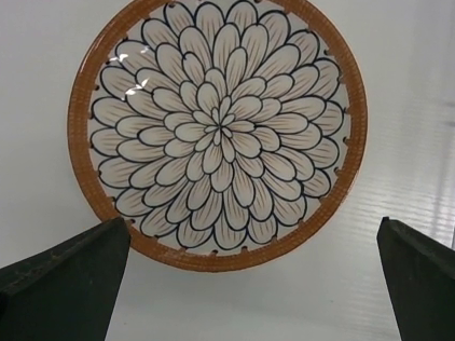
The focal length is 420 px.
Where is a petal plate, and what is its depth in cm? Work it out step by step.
Position in the image: (218, 121)
Endpoints: (67, 122), (367, 122)
Size in pixels = 367 - 67 = 300 px
Real size: about 20.7 cm
Distance from the camera = focal length * real size / size in pixels = 420 * 20.7 / 300 = 29.0 cm
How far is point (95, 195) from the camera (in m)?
0.29
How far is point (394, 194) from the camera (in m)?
0.30
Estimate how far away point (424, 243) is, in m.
0.11
